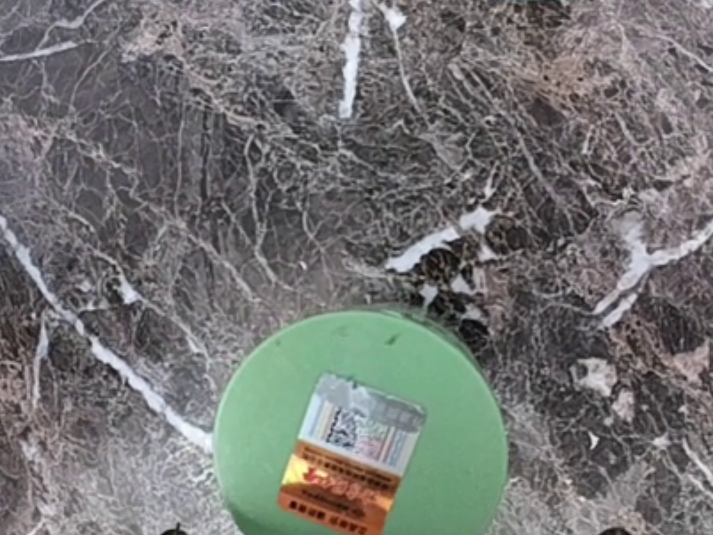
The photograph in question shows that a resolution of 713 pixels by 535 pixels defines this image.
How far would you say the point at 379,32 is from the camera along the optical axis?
0.21 metres

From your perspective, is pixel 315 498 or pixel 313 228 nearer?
pixel 315 498

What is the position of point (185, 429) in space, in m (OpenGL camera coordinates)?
(-0.062, -0.058, -0.209)

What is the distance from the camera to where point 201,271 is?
0.693ft

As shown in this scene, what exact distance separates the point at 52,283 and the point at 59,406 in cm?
4.8

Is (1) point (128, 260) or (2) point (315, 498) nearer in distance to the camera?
(2) point (315, 498)

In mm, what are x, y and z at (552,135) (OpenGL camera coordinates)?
(67, 45, -197)

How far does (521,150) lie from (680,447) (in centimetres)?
11.8

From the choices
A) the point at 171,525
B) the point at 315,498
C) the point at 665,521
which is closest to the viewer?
the point at 315,498

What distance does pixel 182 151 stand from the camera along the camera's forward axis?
0.704 feet

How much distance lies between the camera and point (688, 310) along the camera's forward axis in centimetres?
18.8

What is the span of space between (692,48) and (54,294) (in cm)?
26.1

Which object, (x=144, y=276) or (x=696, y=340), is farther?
(x=144, y=276)

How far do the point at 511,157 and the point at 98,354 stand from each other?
6.54 inches

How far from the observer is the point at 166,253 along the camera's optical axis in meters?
0.21

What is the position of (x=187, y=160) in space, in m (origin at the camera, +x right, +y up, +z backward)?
(-0.062, 0.039, -0.214)

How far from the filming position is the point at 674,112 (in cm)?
19.2

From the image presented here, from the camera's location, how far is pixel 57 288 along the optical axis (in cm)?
21.9

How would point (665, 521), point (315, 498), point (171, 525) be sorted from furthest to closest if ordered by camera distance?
point (171, 525) > point (665, 521) > point (315, 498)

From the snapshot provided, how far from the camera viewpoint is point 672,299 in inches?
7.44

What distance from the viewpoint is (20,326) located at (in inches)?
8.69

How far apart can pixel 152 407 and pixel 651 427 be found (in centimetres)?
17.8

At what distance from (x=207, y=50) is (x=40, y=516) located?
0.20m
